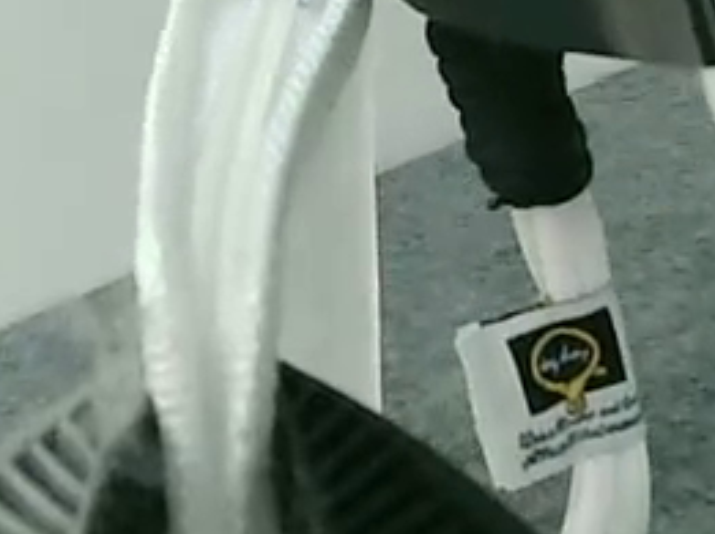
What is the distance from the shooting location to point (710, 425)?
13.01 inches

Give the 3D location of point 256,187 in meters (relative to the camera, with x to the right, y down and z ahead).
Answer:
(-0.011, -0.009, 0.132)

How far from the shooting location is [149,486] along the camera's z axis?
11.4 cm

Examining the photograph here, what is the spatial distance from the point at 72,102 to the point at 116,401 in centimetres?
42.4

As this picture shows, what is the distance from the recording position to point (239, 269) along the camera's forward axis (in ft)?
0.42

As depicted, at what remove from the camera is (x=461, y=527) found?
0.10m

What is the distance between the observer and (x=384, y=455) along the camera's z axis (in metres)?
0.11

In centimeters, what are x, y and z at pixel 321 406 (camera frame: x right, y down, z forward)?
(-0.3, 1.3, 11.9)

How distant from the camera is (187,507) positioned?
11.7cm

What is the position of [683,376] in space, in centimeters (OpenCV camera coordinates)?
(8.9, 3.0, 34.7)

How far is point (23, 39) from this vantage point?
50.3 cm

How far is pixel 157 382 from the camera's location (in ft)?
0.39

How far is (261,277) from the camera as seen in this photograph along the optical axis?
0.13m
